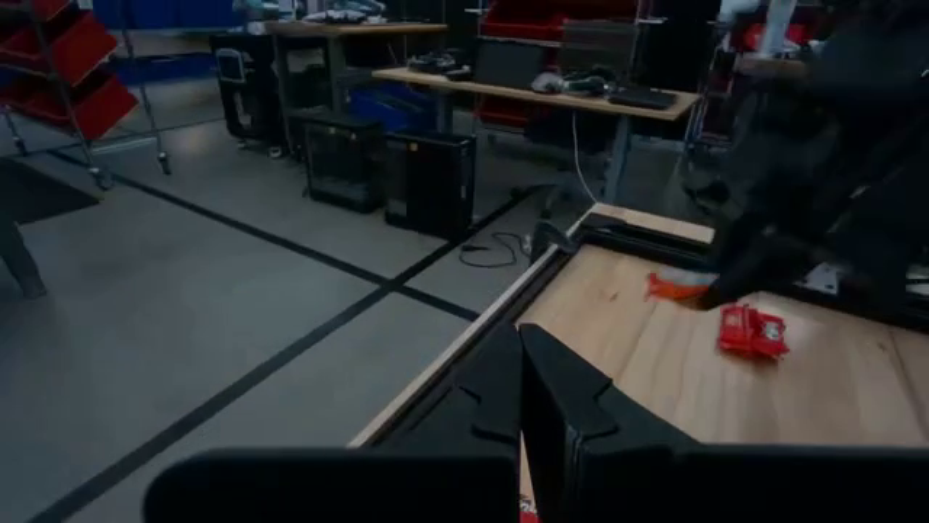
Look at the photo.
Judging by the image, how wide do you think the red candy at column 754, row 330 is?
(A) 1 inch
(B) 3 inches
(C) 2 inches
(B) 3 inches

